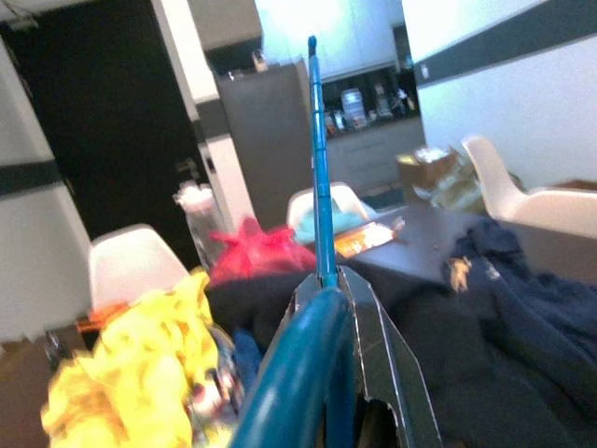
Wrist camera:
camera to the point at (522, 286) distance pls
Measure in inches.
approx. 17.9 inches
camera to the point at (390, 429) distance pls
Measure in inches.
approx. 2.4 inches
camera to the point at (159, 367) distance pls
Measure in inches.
approx. 14.0 inches
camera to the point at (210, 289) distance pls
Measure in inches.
approx. 20.1 inches
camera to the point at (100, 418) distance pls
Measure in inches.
approx. 12.5 inches
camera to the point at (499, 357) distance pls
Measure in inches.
approx. 13.2 inches
